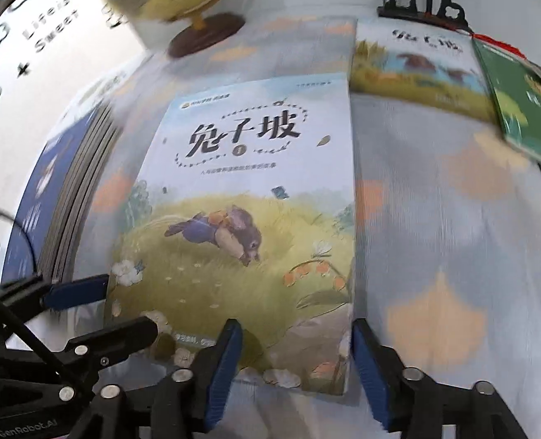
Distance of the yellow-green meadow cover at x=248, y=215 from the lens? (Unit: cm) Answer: 14.8 centimeters
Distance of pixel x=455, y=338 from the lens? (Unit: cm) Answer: 9.2 centimeters
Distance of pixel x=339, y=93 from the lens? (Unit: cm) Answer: 17.5 centimeters
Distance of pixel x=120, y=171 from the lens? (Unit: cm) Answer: 21.3 centimeters
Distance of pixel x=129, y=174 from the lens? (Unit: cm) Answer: 20.5 centimeters
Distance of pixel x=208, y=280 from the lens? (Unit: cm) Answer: 13.7 centimeters
